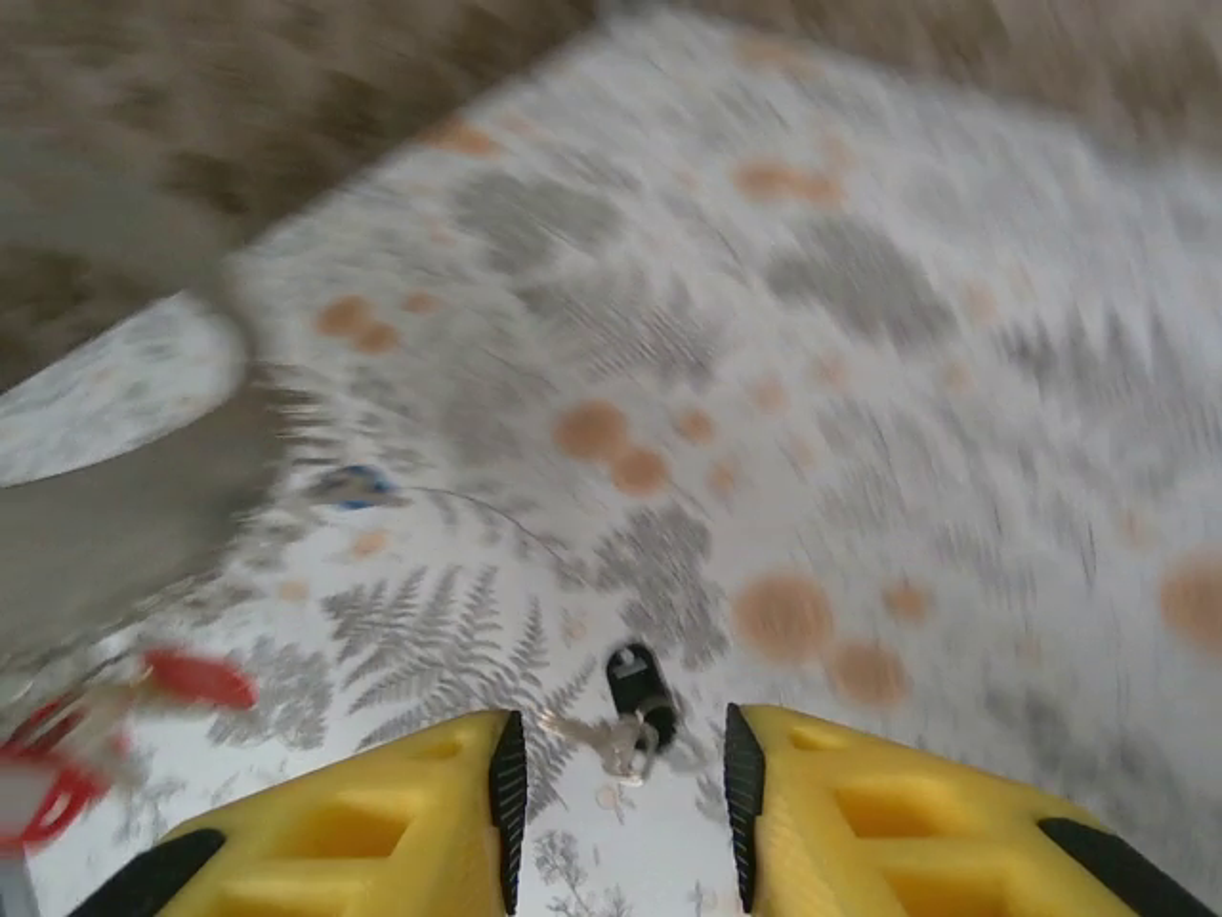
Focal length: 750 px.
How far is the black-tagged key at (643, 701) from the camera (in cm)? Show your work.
Actual span ≈ 4.7 cm
Opposite edges: (620, 649), (665, 750)
Span in the image = √((665 − 620)² + (750 − 649)²) = 111 px
Depth = focal length × actual span / span in the image = 750 × 4.7 / 111 = 31.8 cm
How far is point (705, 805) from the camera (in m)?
0.287
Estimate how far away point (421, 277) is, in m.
0.518
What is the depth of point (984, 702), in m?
0.291
